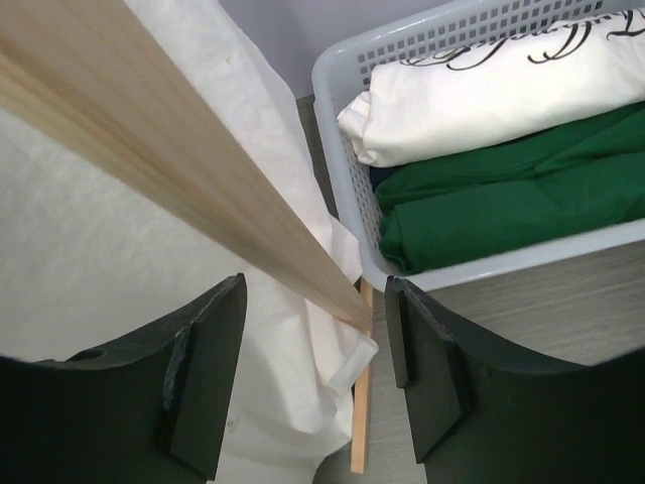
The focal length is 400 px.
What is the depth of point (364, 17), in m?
0.411
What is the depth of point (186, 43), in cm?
18.5
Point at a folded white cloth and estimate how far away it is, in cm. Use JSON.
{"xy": [484, 91], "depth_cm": 34.2}
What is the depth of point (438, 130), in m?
0.354
